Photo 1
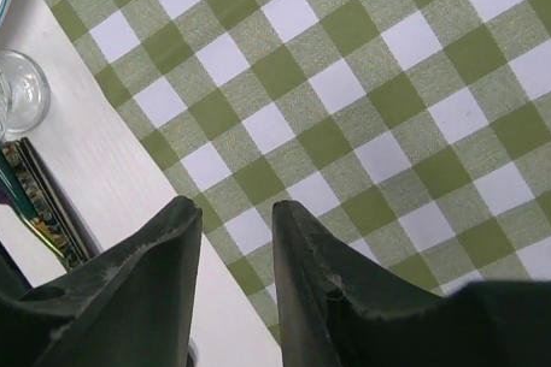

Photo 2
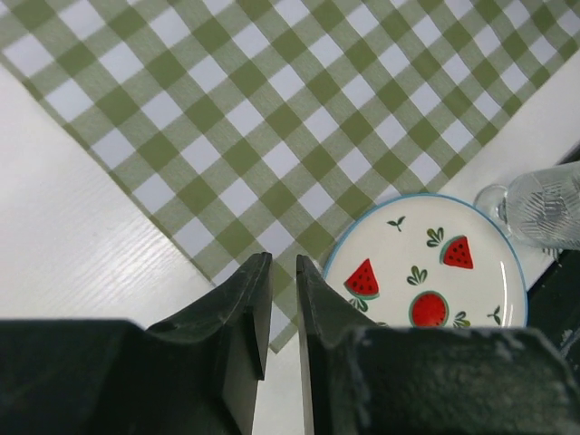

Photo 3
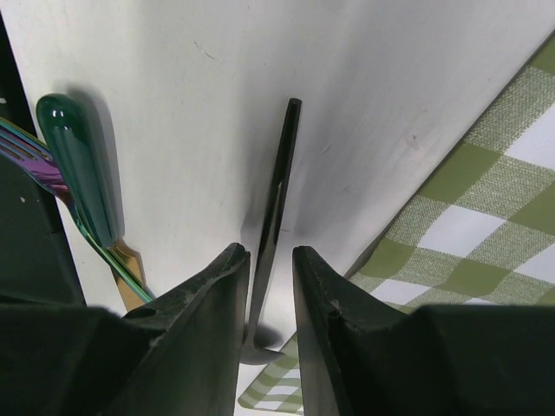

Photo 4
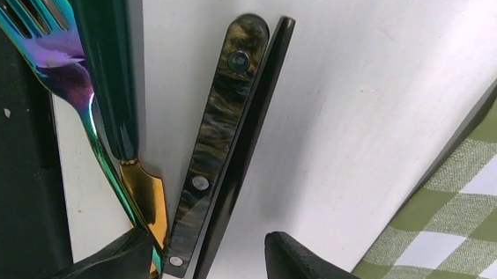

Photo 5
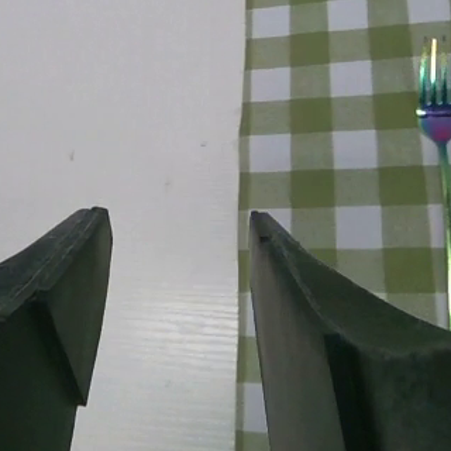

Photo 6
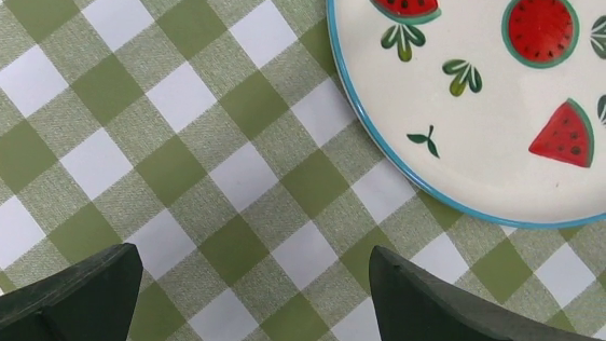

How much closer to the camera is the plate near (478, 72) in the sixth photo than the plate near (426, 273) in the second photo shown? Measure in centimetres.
12.4 cm
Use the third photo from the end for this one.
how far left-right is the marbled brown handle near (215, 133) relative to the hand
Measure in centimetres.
Right: 0.3 cm
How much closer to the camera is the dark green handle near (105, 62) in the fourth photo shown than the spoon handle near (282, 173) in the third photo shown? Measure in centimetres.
2.4 cm
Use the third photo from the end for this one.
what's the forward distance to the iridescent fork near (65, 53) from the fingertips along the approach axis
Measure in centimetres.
1.6 cm
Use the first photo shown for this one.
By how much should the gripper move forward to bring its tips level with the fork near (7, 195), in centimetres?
10.3 cm
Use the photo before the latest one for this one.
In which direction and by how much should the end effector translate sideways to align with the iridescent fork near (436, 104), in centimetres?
Right: 14.5 cm
